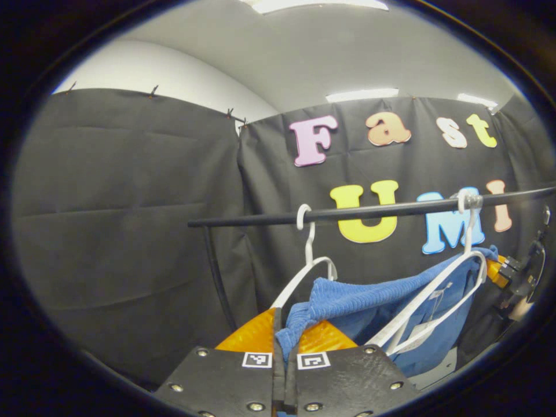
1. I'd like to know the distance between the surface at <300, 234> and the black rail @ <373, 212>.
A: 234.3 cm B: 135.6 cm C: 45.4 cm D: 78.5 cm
D
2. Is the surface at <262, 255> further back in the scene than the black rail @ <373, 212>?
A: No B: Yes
B
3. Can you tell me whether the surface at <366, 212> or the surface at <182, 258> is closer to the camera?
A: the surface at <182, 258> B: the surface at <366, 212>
B
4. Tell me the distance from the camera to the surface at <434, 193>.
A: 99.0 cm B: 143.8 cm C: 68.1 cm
C
